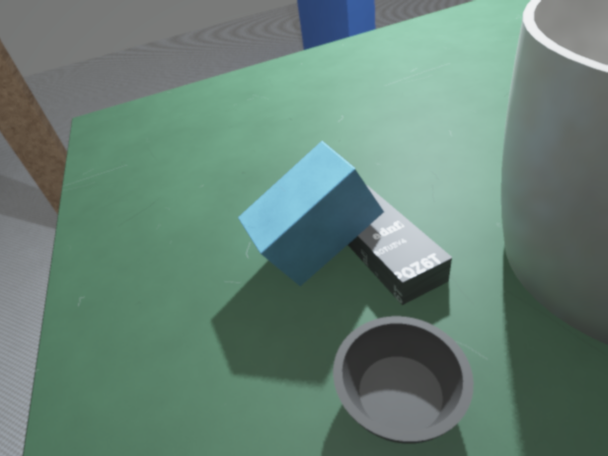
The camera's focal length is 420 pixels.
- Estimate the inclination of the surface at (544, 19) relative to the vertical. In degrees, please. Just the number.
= 0
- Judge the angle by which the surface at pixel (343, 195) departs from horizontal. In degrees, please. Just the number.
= 90
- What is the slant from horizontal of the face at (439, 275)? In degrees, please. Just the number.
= 90
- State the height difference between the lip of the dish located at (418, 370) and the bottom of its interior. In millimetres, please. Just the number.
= 20
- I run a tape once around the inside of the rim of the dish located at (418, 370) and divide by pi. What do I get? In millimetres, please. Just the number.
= 55
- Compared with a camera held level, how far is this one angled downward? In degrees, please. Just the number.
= 41
